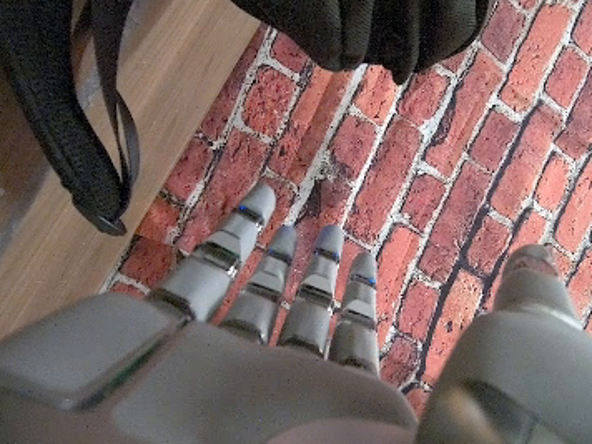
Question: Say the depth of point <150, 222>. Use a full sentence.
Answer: Measured from the camera, point <150, 222> is 0.556 m away.

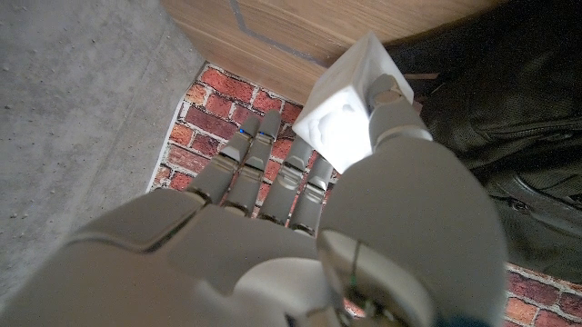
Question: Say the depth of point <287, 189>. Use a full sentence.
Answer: Measured from the camera, point <287, 189> is 0.136 m away.

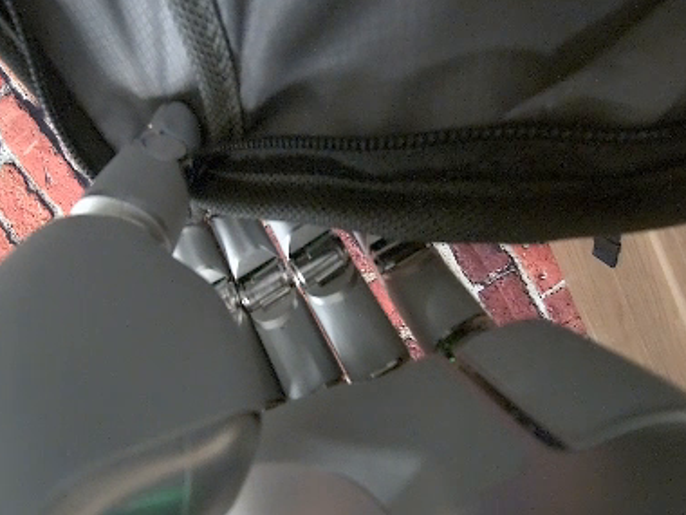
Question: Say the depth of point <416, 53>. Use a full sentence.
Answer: Measured from the camera, point <416, 53> is 0.098 m away.

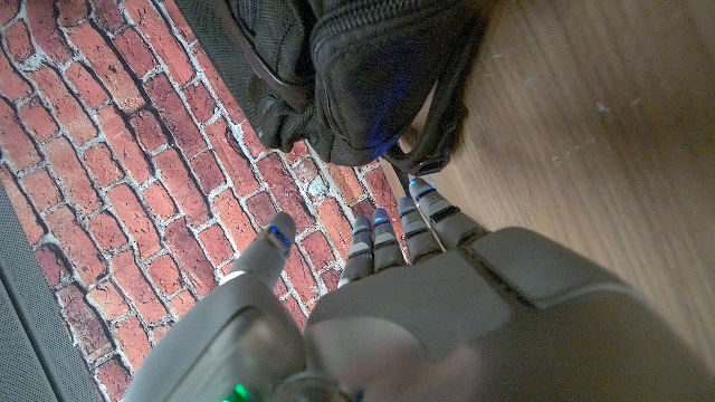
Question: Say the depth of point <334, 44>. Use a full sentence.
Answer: Measured from the camera, point <334, 44> is 0.083 m away.

